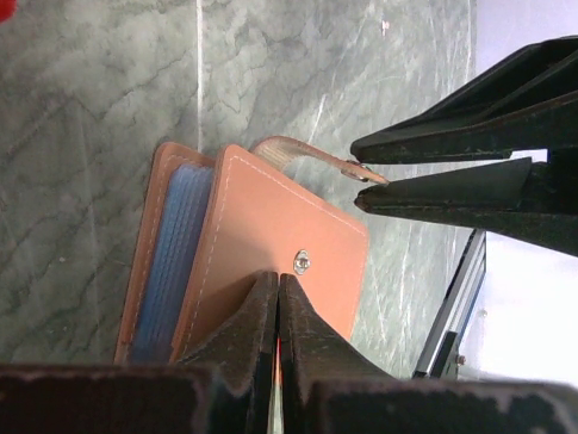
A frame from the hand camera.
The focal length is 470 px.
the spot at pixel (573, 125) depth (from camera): 0.119 m
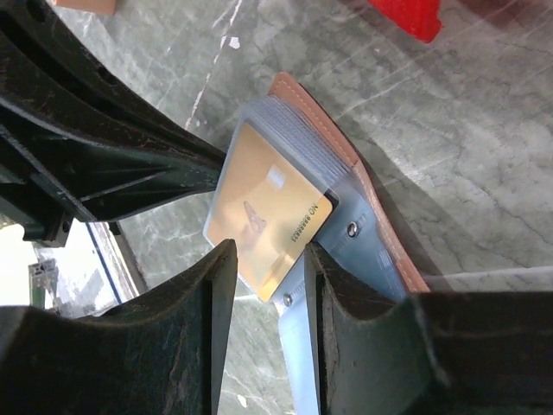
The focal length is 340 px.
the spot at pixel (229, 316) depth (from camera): 0.136 m
